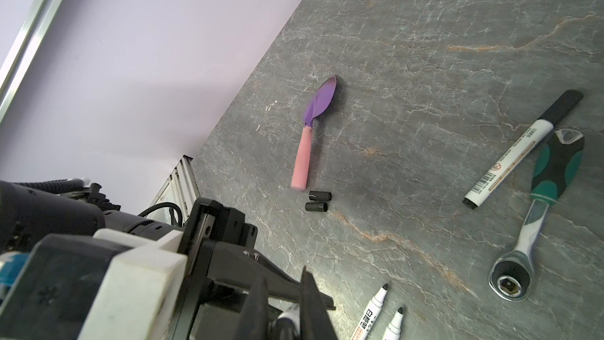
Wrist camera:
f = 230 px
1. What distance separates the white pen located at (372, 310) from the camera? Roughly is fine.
263 millimeters
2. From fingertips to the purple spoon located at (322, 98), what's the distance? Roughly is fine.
348 millimeters
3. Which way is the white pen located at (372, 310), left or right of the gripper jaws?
right
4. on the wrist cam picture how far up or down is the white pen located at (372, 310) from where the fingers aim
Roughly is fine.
down by 176 millimeters
